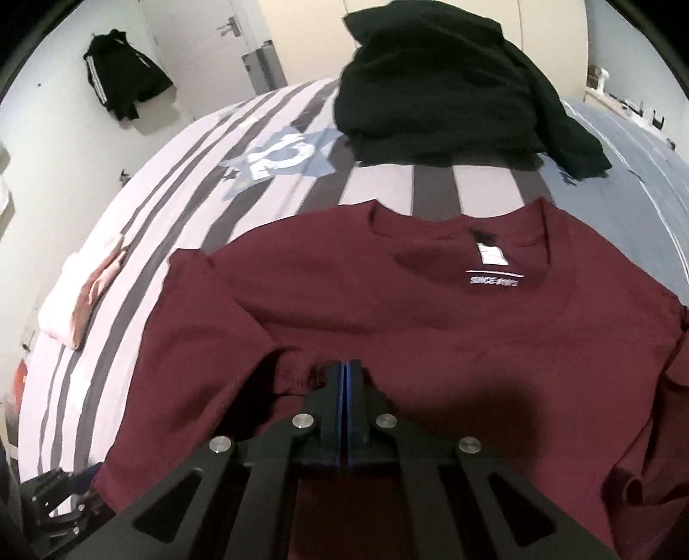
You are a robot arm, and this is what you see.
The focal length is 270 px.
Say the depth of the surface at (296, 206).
23.3 centimeters
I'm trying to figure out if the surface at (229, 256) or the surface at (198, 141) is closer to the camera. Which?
the surface at (229, 256)
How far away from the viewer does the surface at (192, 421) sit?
12.7 centimeters
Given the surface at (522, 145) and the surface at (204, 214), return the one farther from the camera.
the surface at (204, 214)
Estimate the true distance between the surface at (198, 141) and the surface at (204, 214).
39.4 centimeters
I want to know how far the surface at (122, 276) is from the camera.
25.7 centimeters
